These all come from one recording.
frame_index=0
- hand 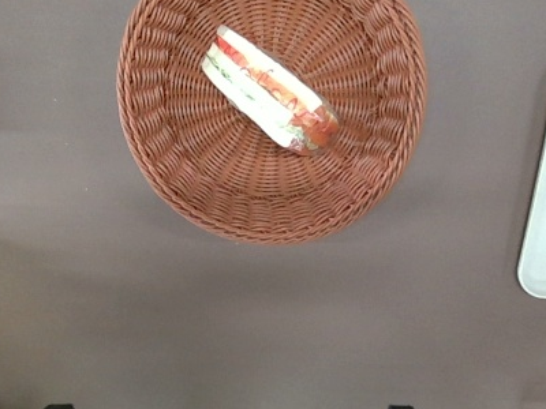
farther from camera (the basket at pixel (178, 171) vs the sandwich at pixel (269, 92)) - The basket
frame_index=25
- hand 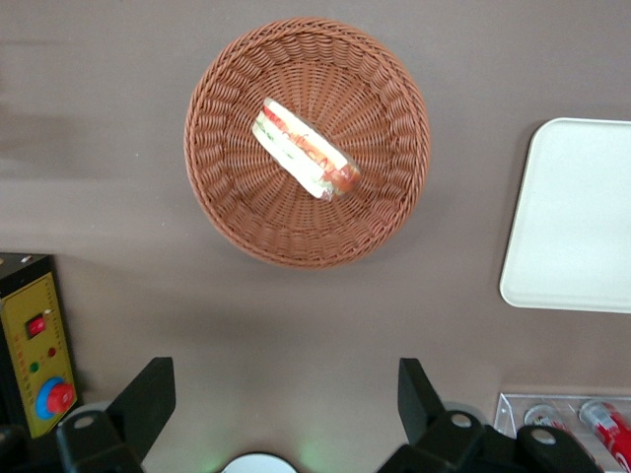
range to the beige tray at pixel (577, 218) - 20.5 in
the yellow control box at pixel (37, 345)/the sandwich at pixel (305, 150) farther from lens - The yellow control box
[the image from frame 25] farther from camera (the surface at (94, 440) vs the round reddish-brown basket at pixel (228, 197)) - The round reddish-brown basket at pixel (228, 197)
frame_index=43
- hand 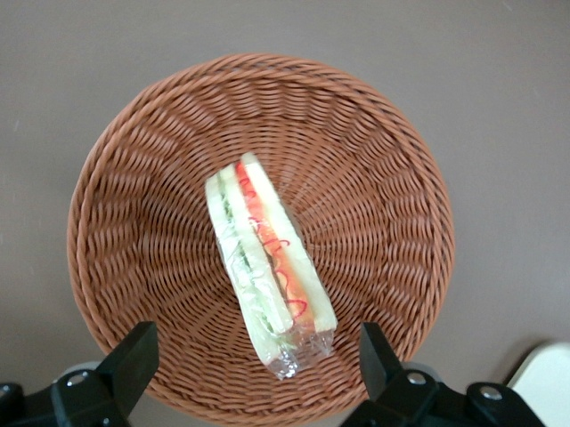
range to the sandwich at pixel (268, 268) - 8.6 in
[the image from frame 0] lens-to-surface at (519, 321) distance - 24.0 in
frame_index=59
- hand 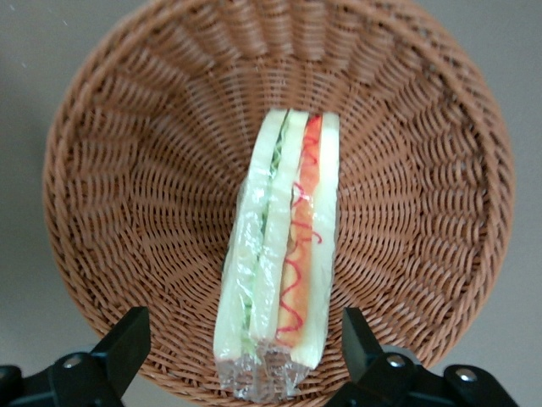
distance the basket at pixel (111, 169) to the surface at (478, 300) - 10.3 in
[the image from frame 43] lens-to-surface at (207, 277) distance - 11.9 in
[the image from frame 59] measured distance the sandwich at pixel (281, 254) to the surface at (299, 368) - 2.0 in
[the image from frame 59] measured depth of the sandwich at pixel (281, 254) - 6.4 in
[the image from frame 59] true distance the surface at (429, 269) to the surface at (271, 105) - 6.5 in
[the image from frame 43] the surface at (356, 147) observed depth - 11.4 in
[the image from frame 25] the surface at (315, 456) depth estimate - 26.4 in
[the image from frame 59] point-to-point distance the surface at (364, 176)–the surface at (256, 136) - 3.3 in
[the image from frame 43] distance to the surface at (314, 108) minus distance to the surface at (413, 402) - 6.8 in
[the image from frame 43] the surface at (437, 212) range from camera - 10.2 in
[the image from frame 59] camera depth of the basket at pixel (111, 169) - 9.0 in
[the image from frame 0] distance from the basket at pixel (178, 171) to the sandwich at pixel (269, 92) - 5.8 in
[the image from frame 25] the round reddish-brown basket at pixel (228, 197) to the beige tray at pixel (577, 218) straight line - 18.7 in
